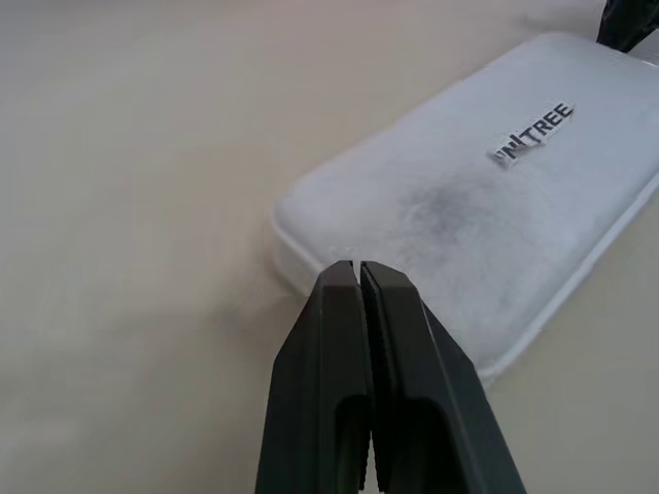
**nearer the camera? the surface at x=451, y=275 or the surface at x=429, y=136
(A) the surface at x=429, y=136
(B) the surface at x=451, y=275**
B

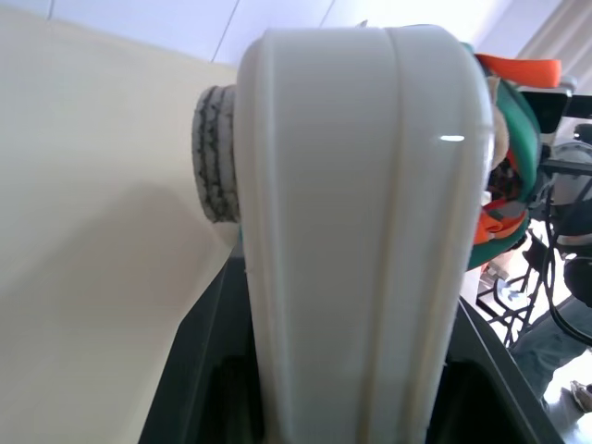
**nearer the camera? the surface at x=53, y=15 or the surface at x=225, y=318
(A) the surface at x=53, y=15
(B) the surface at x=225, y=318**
B

